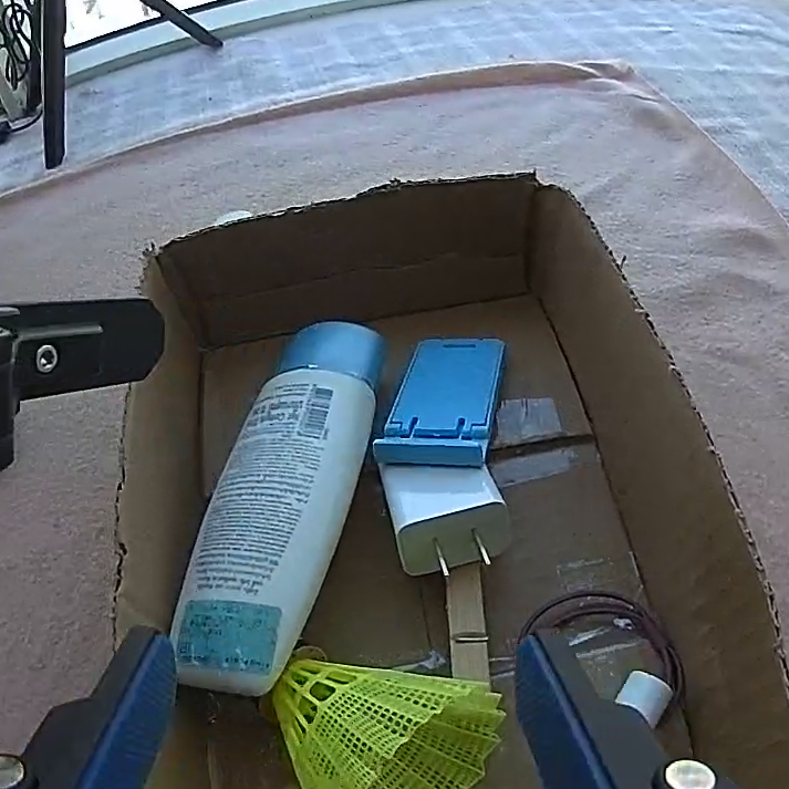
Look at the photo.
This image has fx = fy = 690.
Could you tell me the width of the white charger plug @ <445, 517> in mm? 34 mm
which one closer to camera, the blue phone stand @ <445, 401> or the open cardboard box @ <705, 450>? the open cardboard box
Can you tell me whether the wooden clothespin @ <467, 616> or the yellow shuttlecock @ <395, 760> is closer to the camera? the yellow shuttlecock
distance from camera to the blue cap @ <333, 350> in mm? 243 mm
